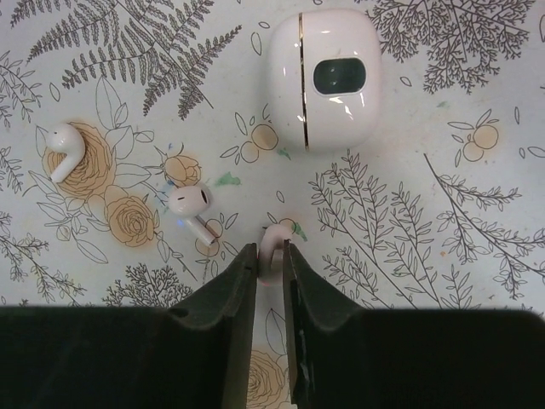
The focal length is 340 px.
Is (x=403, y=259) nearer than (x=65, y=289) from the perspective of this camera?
Yes

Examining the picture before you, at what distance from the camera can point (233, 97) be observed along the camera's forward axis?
0.503ft

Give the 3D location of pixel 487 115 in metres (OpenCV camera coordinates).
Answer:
(0.090, -0.039, 0.138)

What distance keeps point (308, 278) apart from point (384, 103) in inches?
3.43

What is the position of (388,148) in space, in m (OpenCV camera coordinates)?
(0.051, -0.026, 0.147)

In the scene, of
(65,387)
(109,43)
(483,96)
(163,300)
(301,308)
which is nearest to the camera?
(65,387)

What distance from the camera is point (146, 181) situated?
0.550ft

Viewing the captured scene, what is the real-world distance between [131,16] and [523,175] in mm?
188

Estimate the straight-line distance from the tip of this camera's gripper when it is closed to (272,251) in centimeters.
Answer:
1.0

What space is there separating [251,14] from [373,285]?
13.5cm

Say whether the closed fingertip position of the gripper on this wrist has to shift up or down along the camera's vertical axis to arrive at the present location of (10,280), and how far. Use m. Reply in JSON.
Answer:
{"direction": "down", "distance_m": 0.023}

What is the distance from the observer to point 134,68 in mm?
158

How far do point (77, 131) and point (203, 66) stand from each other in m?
0.071

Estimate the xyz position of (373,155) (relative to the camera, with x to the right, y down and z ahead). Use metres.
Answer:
(0.045, -0.023, 0.148)

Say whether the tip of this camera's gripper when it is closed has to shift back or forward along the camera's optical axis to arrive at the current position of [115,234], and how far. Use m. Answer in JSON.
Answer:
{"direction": "forward", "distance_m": 0.027}

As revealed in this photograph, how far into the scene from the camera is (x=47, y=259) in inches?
7.31

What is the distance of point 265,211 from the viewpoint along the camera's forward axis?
161 millimetres

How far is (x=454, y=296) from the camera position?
154 mm

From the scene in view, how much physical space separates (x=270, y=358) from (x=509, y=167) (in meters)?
0.144

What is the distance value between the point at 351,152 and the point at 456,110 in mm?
47

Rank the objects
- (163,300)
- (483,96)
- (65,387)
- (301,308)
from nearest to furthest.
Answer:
(65,387) < (301,308) < (483,96) < (163,300)

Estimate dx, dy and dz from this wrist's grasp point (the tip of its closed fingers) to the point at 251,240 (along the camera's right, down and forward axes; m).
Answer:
(-0.009, -0.003, 0.015)

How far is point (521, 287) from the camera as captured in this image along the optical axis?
14.8cm

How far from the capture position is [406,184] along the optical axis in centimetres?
14.8

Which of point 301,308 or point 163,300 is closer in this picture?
point 301,308

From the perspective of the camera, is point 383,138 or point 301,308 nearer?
point 301,308

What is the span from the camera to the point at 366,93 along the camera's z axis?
123 millimetres
